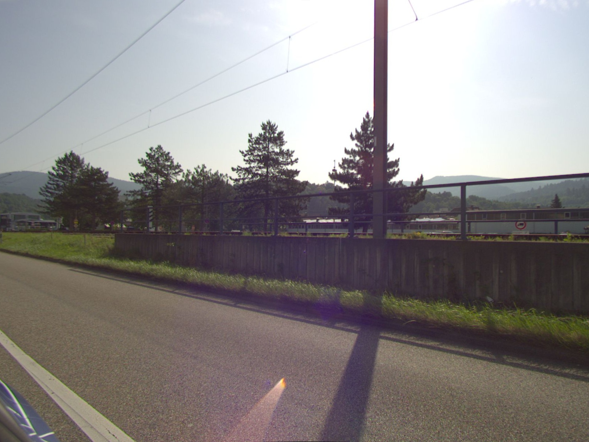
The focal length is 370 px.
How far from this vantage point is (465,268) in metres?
6.16

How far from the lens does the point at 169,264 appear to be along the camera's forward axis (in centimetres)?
1258

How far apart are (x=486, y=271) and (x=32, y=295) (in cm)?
960

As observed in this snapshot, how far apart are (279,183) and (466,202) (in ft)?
104

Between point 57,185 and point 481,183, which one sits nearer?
point 481,183

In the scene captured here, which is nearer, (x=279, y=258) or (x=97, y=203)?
(x=279, y=258)

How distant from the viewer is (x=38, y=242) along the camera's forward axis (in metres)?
22.8

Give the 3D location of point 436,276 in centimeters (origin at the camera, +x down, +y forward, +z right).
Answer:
(97, 649, 254)

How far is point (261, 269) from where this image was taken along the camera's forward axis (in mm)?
9561

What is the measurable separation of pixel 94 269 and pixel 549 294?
13.5 metres

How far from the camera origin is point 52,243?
21078mm

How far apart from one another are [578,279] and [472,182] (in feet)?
6.78

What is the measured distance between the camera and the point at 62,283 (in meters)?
10.7

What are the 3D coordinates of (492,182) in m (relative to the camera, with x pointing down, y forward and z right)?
(-0.63, 6.01, 3.31)

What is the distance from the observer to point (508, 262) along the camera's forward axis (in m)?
5.75

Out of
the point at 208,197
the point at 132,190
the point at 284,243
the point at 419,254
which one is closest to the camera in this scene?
the point at 419,254

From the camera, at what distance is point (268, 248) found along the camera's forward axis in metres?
9.50

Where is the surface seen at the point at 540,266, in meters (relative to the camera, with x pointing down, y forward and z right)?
(0.67, 5.46, 3.74)

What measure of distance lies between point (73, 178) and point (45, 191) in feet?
20.6

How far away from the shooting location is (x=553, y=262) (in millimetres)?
5313

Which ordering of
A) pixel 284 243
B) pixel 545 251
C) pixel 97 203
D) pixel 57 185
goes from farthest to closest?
pixel 57 185
pixel 97 203
pixel 284 243
pixel 545 251

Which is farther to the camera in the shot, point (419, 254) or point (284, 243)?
point (284, 243)

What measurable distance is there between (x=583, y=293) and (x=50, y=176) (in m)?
88.8
